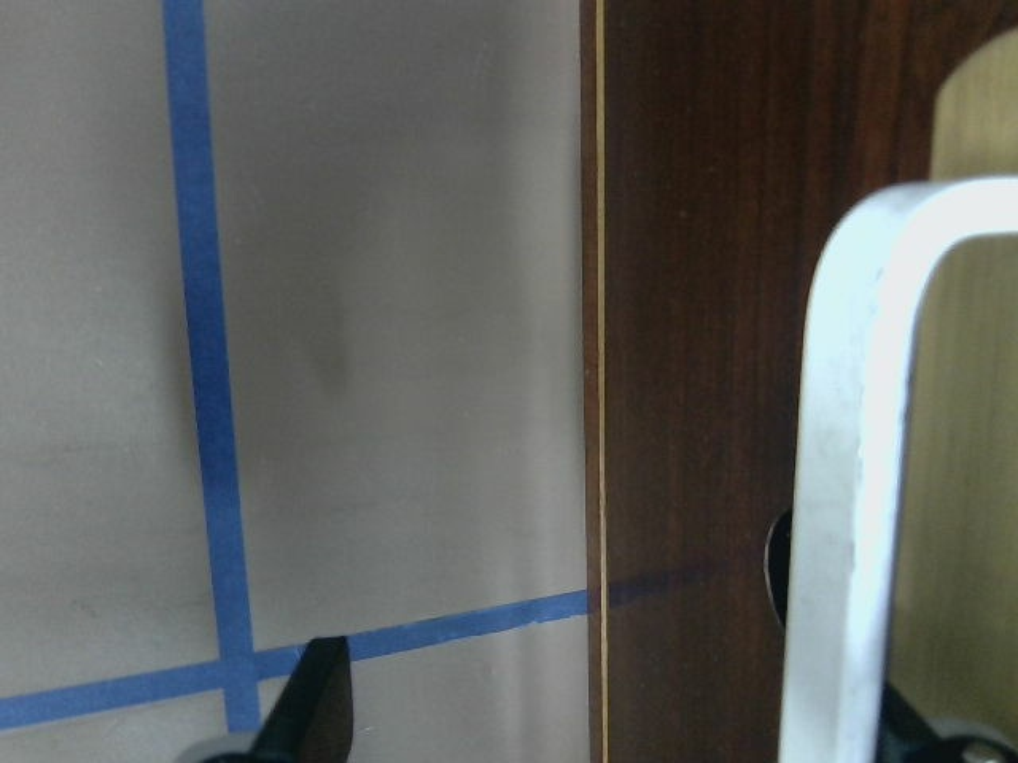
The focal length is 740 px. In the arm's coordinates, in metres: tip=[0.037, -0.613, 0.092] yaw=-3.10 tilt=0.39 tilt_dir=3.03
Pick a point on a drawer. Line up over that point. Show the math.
Drawer: at (700, 317)
Where the gripper would land: (445, 512)
Gap right in the image ≈ 0.051 m
Gap up in the image ≈ 0.068 m
Image right, in the arm's axes = (cos(yaw), sin(yaw)) = (cos(-3.10), sin(-3.10)) = (-0.999, -0.042)
Image up, in the arm's axes = (-sin(yaw), cos(yaw)) = (0.042, -0.999)
Move = gap right × image right + gap up × image up = 0.051 × (-0.999, -0.042) + 0.068 × (0.042, -0.999) = (-0.048, -0.070) m
Goal = tip + move = (0.037, -0.613) + (-0.048, -0.070) = (-0.011, -0.683) m
Length of the move = √((-0.048)² + (-0.070)²) = 0.085 m
Lined up already (within 0.02 m)? 0.085 ≥ 0.02, so no
